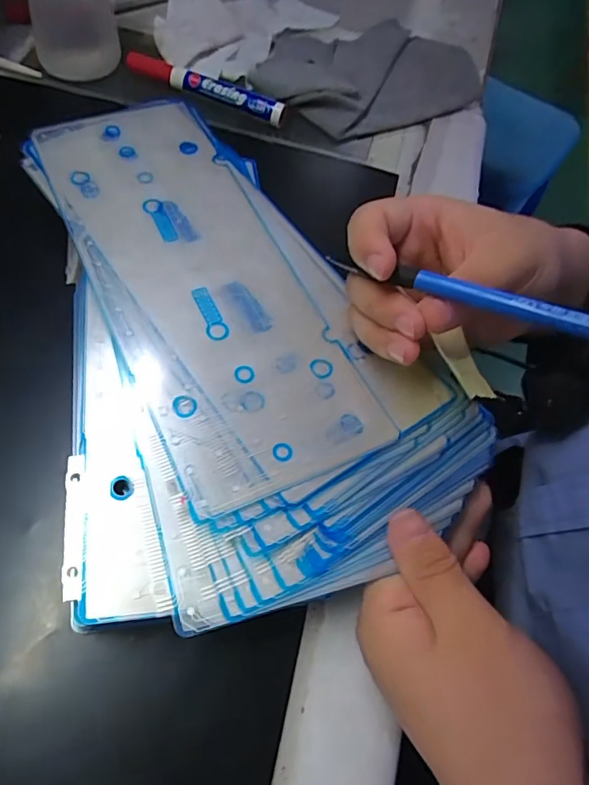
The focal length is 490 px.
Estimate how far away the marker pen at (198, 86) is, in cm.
40.2
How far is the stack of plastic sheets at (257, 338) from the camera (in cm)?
27.1
